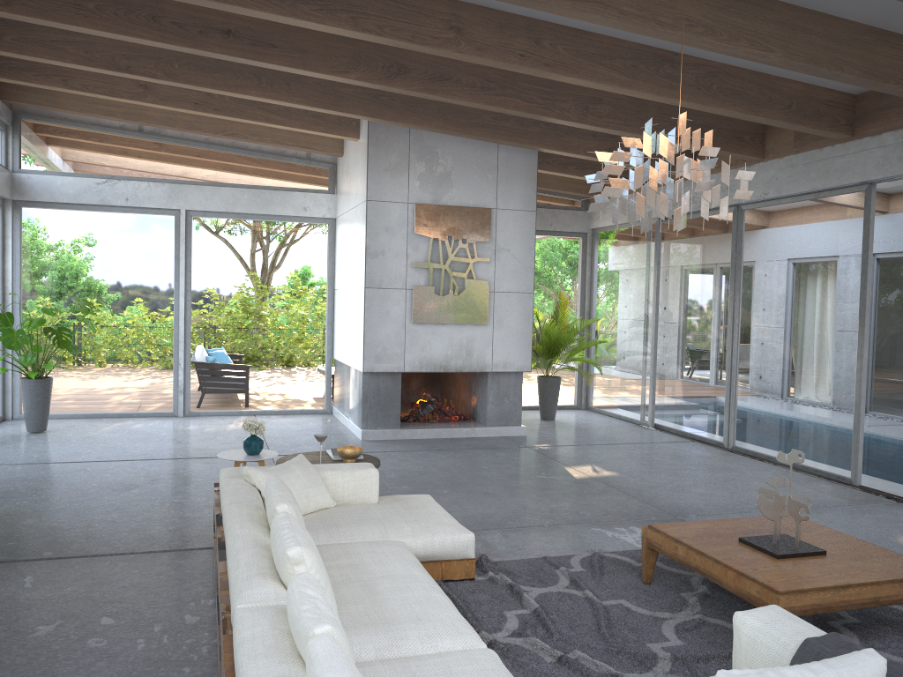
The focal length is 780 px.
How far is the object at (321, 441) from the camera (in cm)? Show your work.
Endpoints: (315, 433), (320, 463)
Real size ~ 20.6 cm
Apparent size = sqrt((320 - 315)**2 + (463 - 433)**2) = 30 px
Depth = focal length * real size / apparent size = 780 * 20.6 / 30 = 535.6 cm
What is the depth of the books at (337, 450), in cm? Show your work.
Endpoints: (326, 451), (361, 450)
Real size ~ 25.5 cm
Apparent size = sqrt((361 - 326)**2 + (451 - 450)**2) = 35 px
Depth = focal length * real size / apparent size = 780 * 25.5 / 35 = 568.3 cm
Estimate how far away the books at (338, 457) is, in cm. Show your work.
Endpoints: (325, 451), (363, 458)
Real size ~ 28.2 cm
Apparent size = sqrt((363 - 325)**2 + (458 - 451)**2) = 39 px
Depth = focal length * real size / apparent size = 780 * 28.2 / 39 = 564.0 cm
